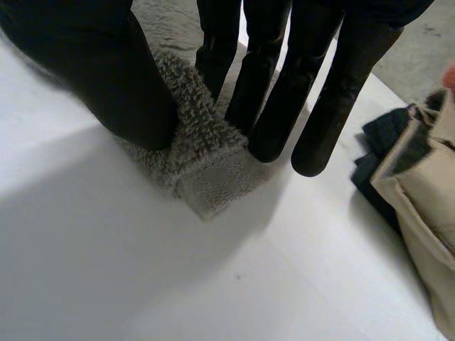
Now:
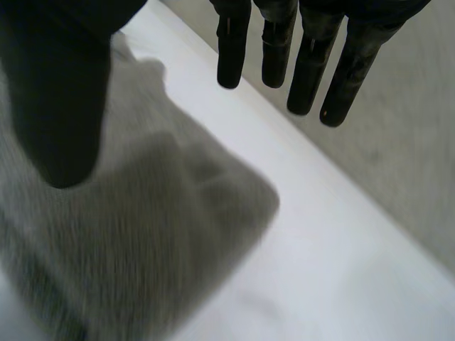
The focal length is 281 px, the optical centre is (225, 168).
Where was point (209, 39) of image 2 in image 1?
out of view
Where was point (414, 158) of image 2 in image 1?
out of view
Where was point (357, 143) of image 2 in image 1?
out of view
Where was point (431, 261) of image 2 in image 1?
[384, 85]
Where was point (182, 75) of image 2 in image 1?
out of view
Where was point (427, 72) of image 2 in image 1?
out of view
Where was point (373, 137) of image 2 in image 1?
out of view
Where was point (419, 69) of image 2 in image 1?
out of view
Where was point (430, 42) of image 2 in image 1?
out of view
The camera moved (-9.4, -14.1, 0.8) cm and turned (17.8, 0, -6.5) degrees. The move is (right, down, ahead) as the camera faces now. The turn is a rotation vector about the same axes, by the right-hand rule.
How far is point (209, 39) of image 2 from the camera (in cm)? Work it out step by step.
Same point in image 1: out of view, so can't triangulate
Estimated depth: about 79.4 cm
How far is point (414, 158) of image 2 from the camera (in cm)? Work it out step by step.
Same point in image 1: out of view, so can't triangulate
Estimated depth: about 56.4 cm
